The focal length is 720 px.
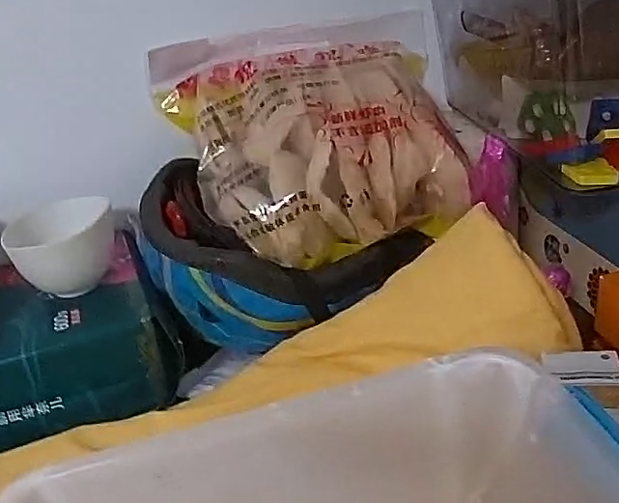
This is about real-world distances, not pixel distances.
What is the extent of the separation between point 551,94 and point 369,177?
0.171m

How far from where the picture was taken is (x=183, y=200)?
1.951 ft

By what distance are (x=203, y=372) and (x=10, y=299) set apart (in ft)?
0.595

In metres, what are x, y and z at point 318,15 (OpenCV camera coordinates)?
(0.015, -0.229, 0.679)

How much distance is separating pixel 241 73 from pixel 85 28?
0.148 meters

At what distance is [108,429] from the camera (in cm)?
48.8

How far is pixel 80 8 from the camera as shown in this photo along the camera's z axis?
0.606 meters

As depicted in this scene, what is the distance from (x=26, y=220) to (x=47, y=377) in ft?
0.502

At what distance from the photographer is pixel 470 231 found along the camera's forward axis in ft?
1.680

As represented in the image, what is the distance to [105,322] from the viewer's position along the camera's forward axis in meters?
0.539

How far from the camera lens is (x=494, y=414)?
1.179 feet

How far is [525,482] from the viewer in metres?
0.353

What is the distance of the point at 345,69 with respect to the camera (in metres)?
0.625

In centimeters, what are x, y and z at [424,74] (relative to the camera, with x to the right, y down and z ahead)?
(12.4, -18.5, 73.6)

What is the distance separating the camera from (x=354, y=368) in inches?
19.74

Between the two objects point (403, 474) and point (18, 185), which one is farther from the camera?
point (18, 185)

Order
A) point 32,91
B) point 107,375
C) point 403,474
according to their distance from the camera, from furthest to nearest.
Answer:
1. point 32,91
2. point 107,375
3. point 403,474

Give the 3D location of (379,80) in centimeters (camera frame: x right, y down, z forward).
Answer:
(6.4, -14.7, 61.1)

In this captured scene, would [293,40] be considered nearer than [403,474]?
No

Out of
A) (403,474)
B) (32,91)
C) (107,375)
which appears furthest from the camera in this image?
(32,91)

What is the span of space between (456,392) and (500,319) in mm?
137

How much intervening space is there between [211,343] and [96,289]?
0.350ft

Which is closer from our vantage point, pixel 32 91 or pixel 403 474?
pixel 403 474
